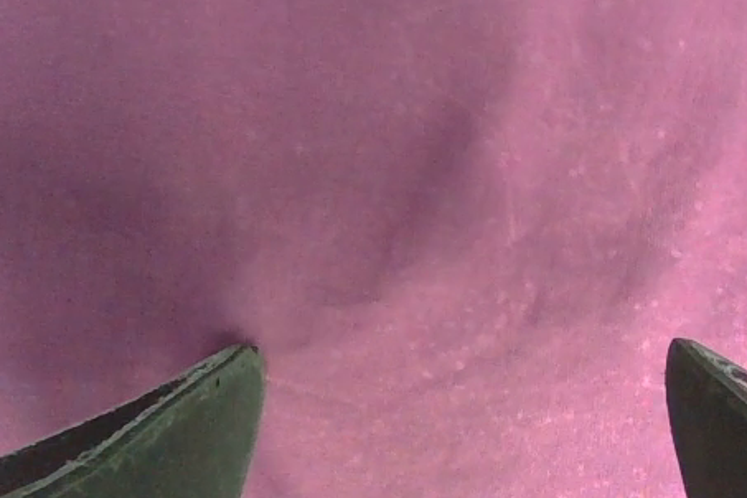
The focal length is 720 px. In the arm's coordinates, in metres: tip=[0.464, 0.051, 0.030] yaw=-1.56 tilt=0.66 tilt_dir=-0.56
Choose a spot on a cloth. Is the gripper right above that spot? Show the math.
Cloth: at (452, 131)
Going straight down, the gripper lands at: (430, 326)
Gap right in the image: about 0.005 m
Gap up in the image: about 0.044 m
Image right, in the arm's axes = (cos(yaw), sin(yaw)) = (cos(-1.56), sin(-1.56)) = (0.011, -1.000)
Image up, in the arm's axes = (-sin(yaw), cos(yaw)) = (1.000, 0.011)
Move = gap right * image right + gap up * image up = 0.005 * (0.011, -1.000) + 0.044 * (1.000, 0.011) = (0.044, -0.005) m
New position = tip + move = (0.464, 0.051) + (0.044, -0.005) = (0.508, 0.046) m
Length of the move = sqrt(0.044^2 + (-0.005)^2) = 0.044 m
Lined up (within 0.02 m)? 0.044 >= 0.02, so no
